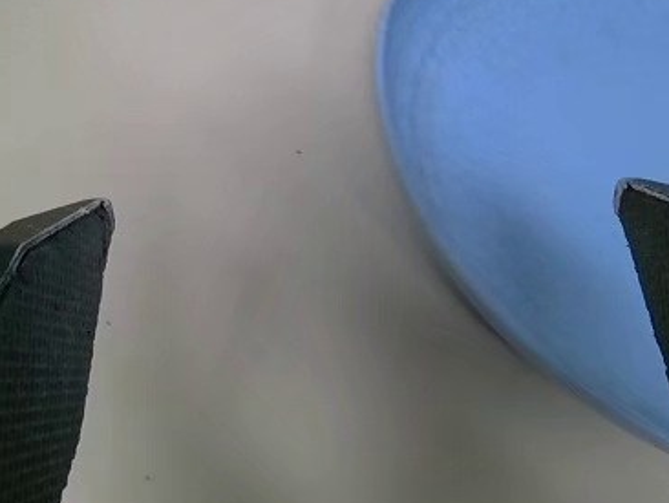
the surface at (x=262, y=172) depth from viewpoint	17.8 cm.
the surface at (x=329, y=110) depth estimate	19.4 cm.
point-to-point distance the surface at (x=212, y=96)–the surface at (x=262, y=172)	2.8 cm.
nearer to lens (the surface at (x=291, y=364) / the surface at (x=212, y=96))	The surface at (x=291, y=364).
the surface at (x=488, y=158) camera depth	18.9 cm.
